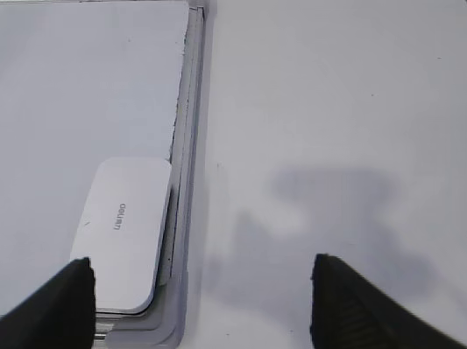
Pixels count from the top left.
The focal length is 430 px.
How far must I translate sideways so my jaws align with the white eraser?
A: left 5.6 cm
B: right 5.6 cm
A

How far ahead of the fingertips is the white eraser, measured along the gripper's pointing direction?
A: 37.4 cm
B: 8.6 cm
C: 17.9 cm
C

